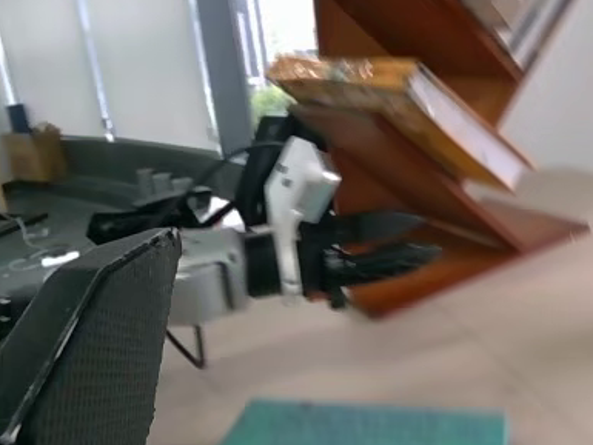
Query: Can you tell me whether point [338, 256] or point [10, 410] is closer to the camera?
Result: point [10, 410]
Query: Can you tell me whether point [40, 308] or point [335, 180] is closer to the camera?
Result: point [40, 308]
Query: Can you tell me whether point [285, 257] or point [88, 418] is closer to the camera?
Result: point [88, 418]
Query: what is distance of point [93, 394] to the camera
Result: 72 millimeters
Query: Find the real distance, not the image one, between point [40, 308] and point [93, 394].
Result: 12 millimeters
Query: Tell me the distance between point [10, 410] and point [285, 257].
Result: 321 millimeters
